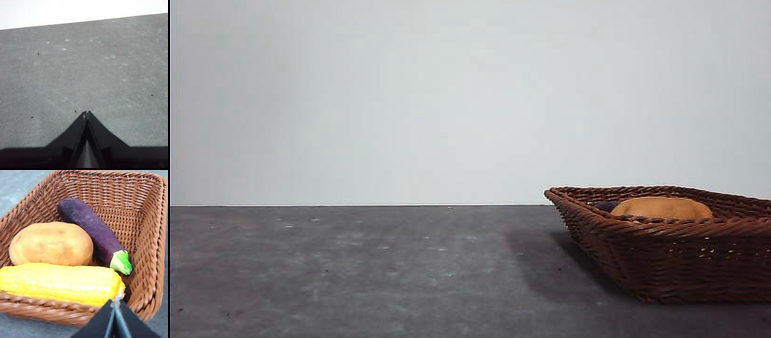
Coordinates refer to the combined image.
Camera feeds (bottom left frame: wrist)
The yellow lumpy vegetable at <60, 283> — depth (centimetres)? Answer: 21.4cm
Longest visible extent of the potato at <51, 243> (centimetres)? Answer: 8.8cm
